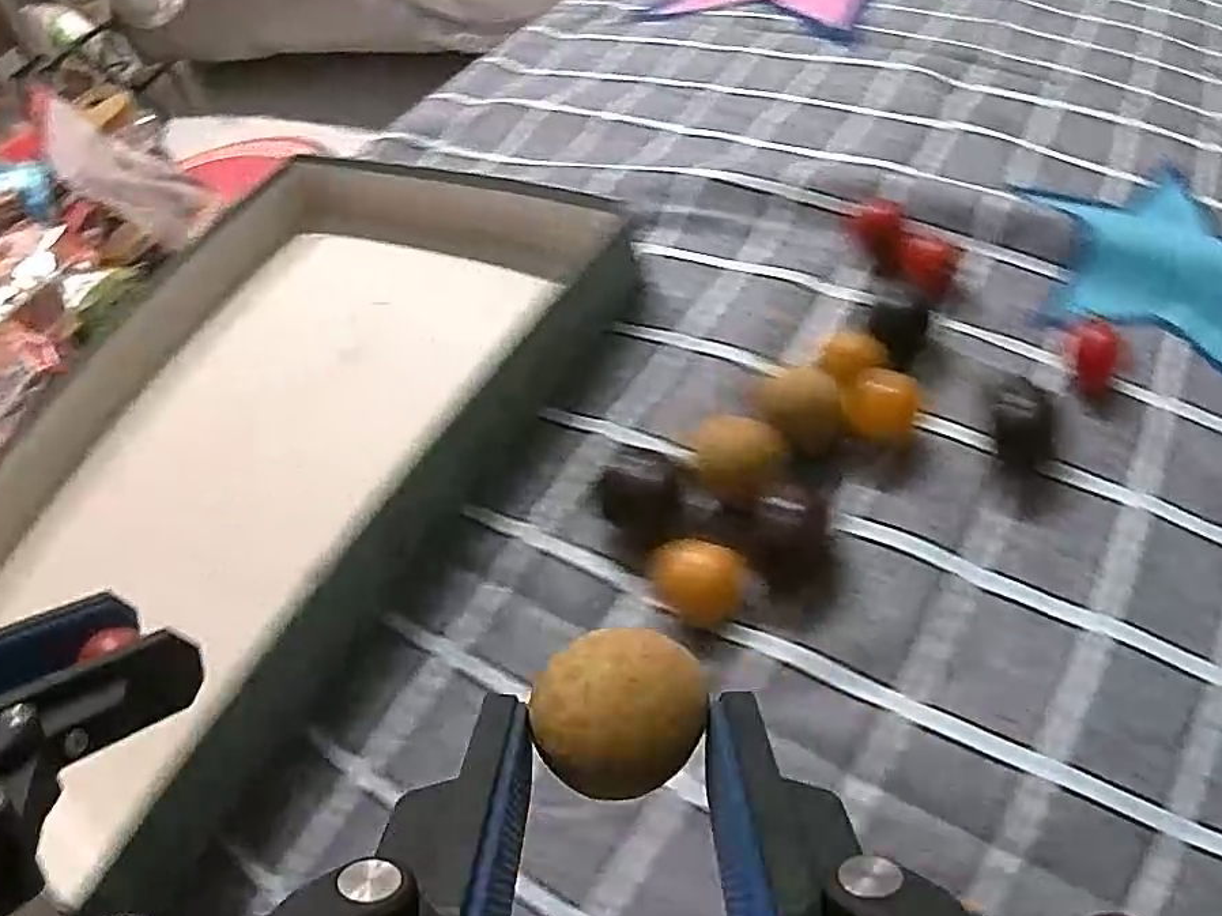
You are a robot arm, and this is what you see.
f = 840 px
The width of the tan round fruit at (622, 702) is 2.5 cm.
